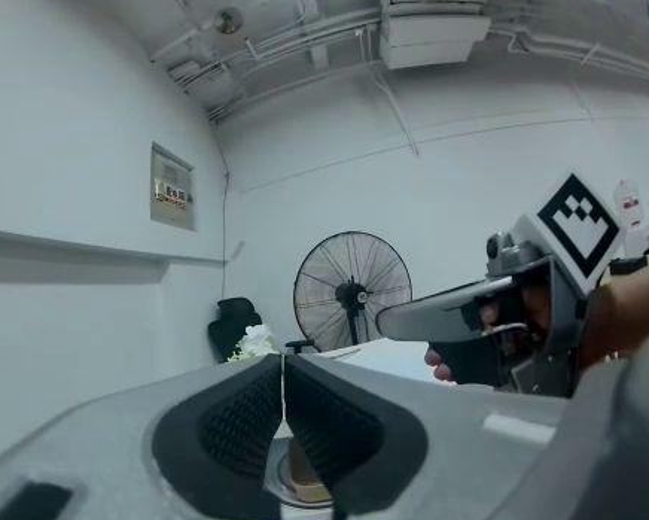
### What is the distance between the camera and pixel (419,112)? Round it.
I'd say 1.8 meters.

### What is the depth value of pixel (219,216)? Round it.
About 1.8 meters from the camera.

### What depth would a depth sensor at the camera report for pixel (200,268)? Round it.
Around 1.5 meters.

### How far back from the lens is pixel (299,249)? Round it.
1.8 meters or so.

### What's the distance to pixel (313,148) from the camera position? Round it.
Roughly 1.9 meters from the viewpoint.

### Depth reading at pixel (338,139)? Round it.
Close to 1.9 meters.

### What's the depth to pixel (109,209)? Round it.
About 0.7 meters.

